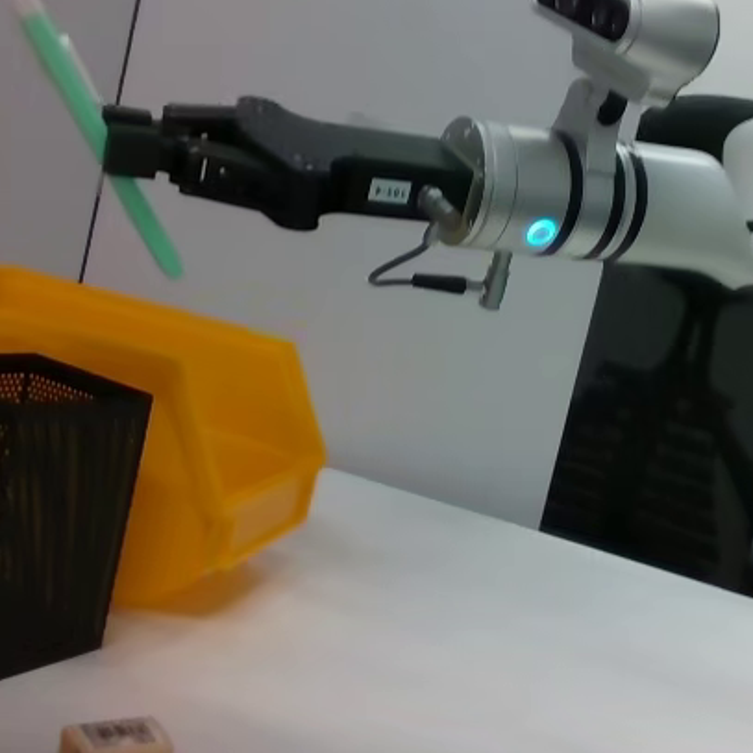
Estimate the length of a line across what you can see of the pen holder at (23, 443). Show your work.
True size ~ 13.2 cm
Edges: (22, 356), (22, 670)
Size in the image = 670 - 356 = 314 px
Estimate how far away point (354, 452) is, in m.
0.88
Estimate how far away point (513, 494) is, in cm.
86.8
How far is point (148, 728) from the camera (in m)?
0.39
